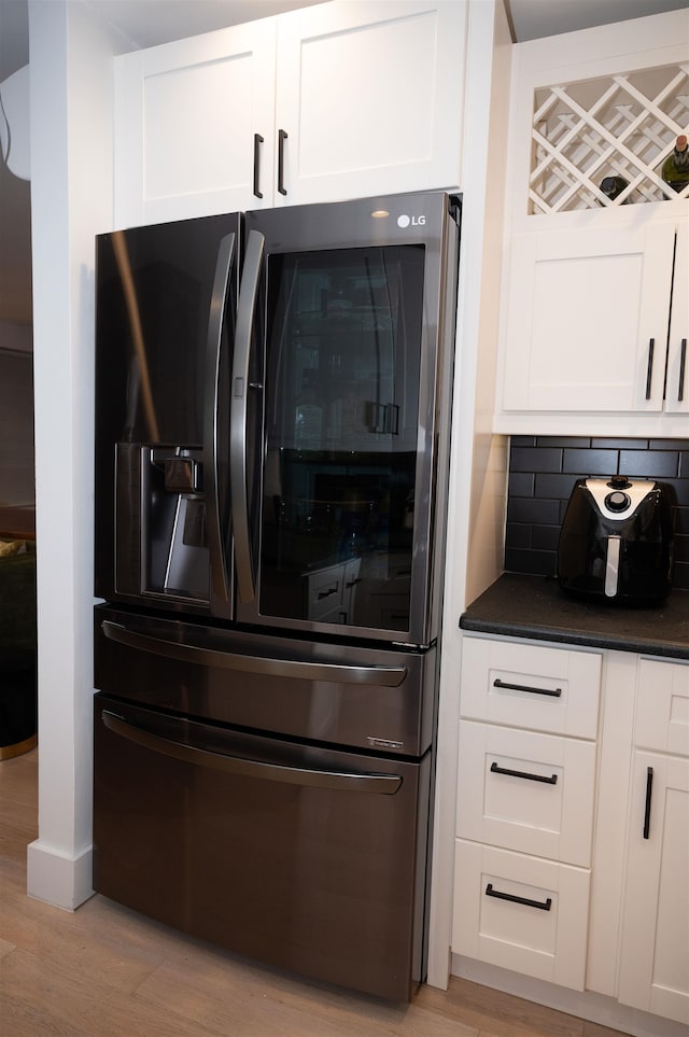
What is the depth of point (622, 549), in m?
1.699
